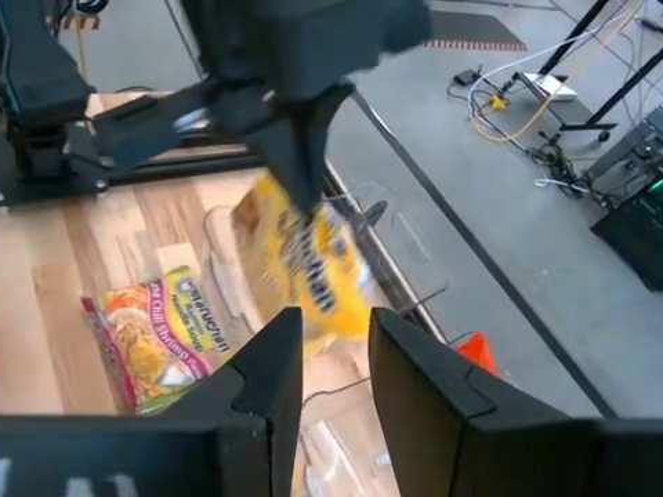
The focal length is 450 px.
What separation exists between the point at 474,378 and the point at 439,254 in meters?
1.94

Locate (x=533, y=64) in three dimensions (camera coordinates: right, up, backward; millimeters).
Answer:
(1405, 1290, -3215)

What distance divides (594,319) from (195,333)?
7.031 feet

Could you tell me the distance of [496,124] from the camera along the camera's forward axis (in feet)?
9.14

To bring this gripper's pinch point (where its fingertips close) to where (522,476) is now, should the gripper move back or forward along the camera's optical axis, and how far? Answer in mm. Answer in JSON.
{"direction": "back", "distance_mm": 63}

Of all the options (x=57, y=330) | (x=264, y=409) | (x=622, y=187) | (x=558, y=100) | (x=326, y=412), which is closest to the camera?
(x=264, y=409)

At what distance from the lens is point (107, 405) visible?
1.320 ft

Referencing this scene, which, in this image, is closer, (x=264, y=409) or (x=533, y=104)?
(x=264, y=409)

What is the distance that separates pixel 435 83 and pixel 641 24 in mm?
1821

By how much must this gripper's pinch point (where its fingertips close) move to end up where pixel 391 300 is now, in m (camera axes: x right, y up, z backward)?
(0.078, -0.051, -0.503)

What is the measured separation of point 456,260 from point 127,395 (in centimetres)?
173.8

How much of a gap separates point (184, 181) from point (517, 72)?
3.06m

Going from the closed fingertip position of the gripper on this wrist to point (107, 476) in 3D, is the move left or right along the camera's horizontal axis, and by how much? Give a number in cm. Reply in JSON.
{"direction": "left", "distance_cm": 2.0}

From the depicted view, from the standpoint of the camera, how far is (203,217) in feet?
1.89

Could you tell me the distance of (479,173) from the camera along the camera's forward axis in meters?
2.46

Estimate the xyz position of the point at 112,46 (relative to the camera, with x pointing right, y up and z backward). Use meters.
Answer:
(-1.012, 0.935, -1.968)

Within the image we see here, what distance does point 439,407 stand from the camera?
0.07 meters

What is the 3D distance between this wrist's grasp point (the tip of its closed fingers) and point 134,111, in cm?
14.6

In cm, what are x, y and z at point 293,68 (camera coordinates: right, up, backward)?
(-1.5, 6.9, -17.1)

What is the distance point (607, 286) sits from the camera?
2.29 meters

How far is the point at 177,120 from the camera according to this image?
0.20 m

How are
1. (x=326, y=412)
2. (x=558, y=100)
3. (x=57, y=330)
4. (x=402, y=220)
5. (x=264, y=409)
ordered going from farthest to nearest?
(x=558, y=100) > (x=402, y=220) > (x=326, y=412) > (x=57, y=330) > (x=264, y=409)

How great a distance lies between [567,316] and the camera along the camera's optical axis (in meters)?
2.04

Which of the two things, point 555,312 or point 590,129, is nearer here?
point 555,312

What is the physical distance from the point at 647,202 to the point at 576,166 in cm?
52.7

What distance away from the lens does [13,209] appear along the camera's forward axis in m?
0.48

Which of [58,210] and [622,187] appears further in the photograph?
[622,187]
